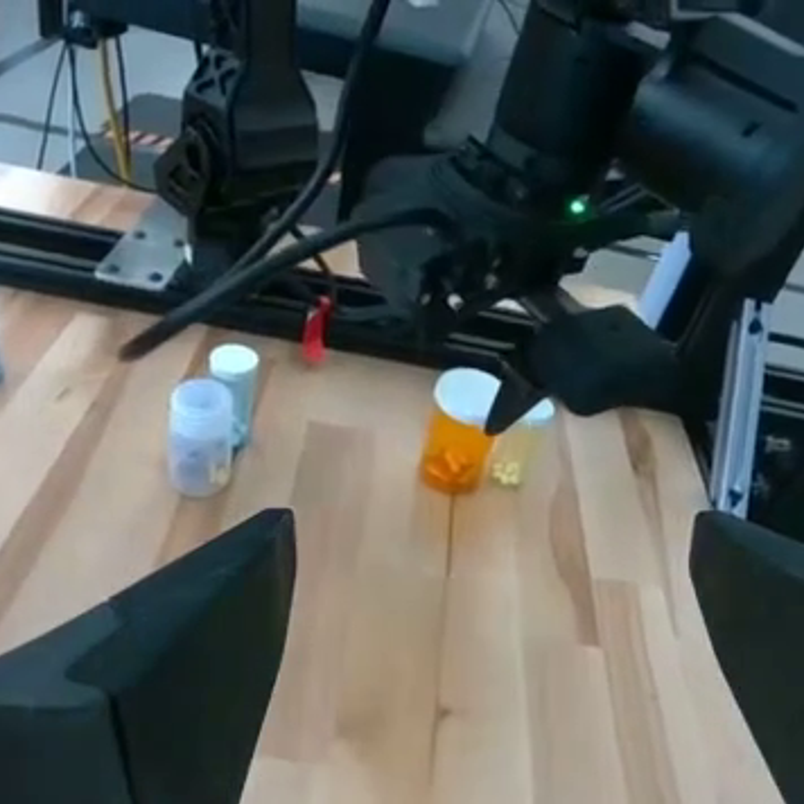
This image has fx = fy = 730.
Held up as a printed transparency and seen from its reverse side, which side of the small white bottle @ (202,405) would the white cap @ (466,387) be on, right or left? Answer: left
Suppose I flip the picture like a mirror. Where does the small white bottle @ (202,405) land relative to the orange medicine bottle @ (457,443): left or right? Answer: right
